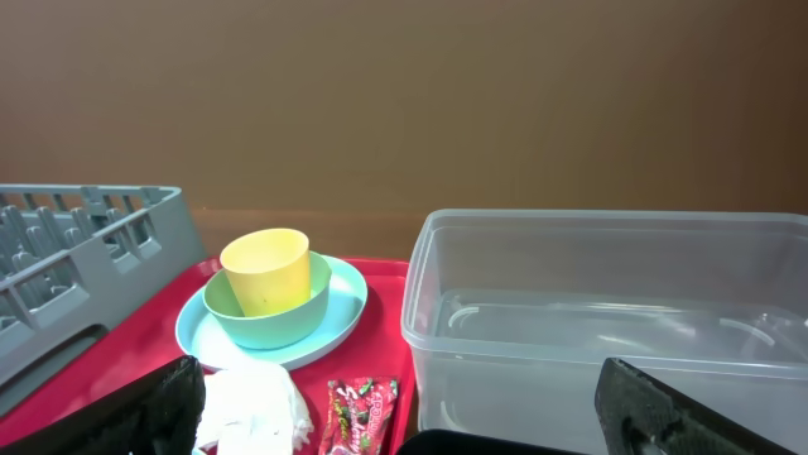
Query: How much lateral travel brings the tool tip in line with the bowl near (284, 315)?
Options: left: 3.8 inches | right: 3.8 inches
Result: left: 3.8 inches
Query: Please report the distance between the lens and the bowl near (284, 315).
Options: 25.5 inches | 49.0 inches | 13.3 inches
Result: 13.3 inches
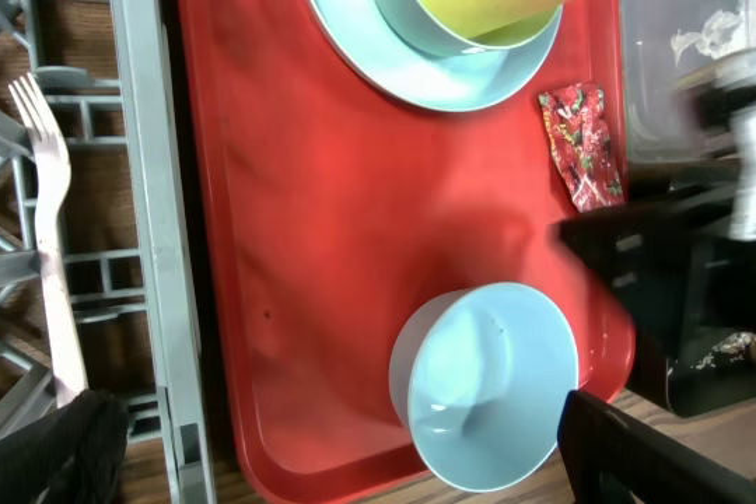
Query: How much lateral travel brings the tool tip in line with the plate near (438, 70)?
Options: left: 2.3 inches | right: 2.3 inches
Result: right: 2.3 inches
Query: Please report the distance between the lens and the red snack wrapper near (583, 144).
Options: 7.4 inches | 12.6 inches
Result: 12.6 inches
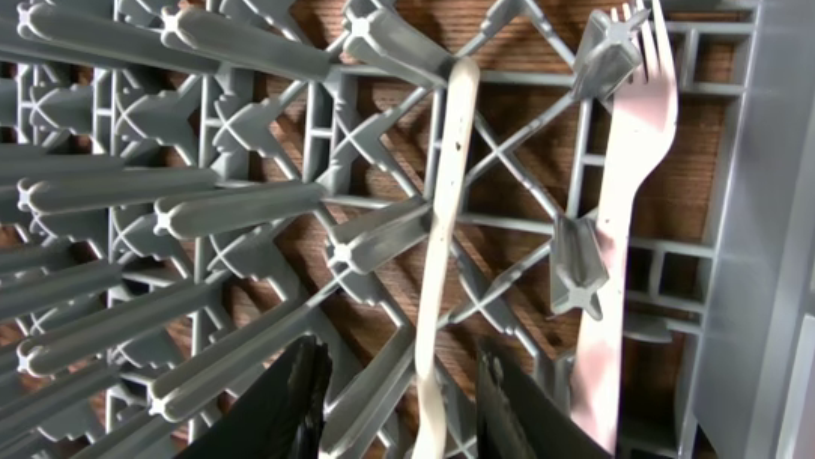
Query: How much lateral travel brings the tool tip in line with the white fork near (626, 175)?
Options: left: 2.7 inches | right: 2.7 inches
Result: right: 2.7 inches
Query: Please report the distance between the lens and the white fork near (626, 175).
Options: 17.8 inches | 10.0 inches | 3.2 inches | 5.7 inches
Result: 5.7 inches
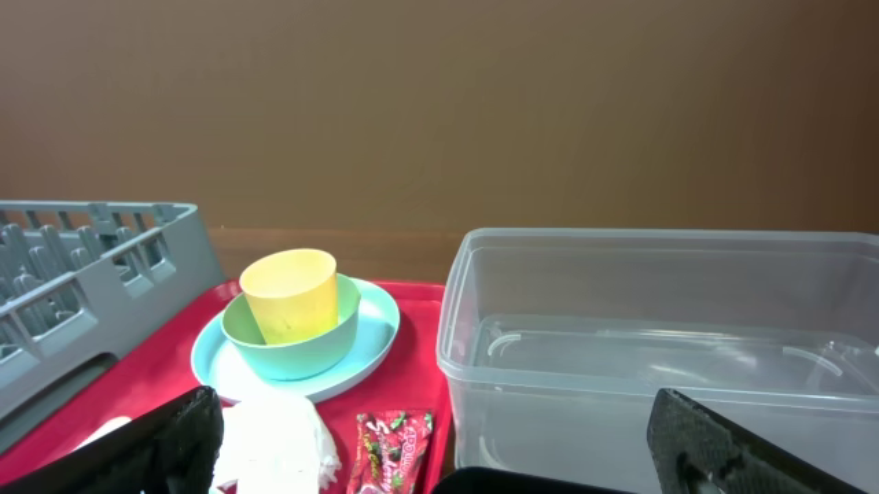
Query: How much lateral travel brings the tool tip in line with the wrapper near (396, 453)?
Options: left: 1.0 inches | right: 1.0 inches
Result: left: 1.0 inches
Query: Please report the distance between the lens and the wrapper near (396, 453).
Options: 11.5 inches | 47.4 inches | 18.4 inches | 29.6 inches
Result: 11.5 inches
